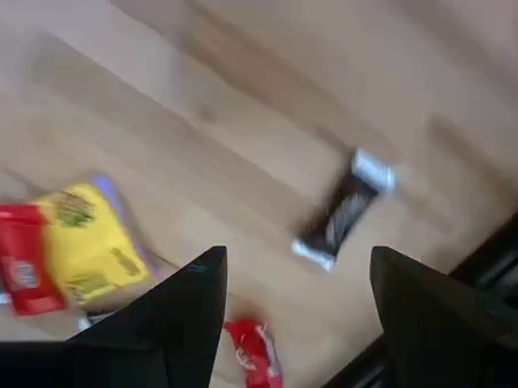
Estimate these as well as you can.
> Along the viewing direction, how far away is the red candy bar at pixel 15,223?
22.9 centimeters.
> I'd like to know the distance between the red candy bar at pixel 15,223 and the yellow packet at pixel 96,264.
5.4 centimeters.
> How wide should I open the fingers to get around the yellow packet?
5.6 centimeters.
